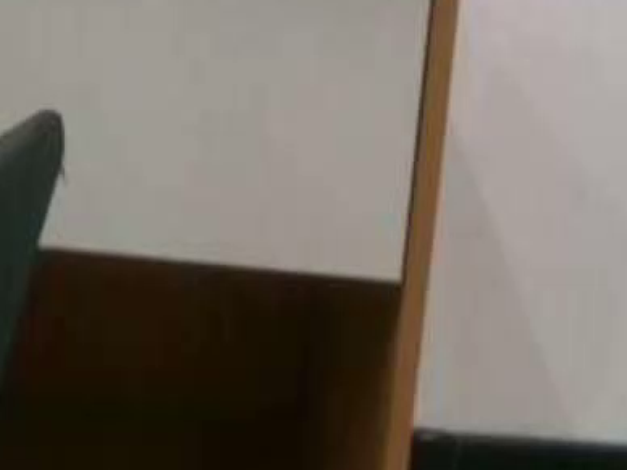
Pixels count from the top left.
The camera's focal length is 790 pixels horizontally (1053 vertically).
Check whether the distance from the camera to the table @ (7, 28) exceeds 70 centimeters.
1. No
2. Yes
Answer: 1. No
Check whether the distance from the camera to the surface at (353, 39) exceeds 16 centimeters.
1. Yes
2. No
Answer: 1. Yes
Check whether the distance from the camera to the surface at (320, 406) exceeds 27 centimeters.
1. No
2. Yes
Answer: 2. Yes
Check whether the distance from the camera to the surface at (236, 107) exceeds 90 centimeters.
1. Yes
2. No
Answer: 2. No
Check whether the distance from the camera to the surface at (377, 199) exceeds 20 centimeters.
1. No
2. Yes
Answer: 2. Yes
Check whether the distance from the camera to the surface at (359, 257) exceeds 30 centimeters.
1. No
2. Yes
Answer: 2. Yes
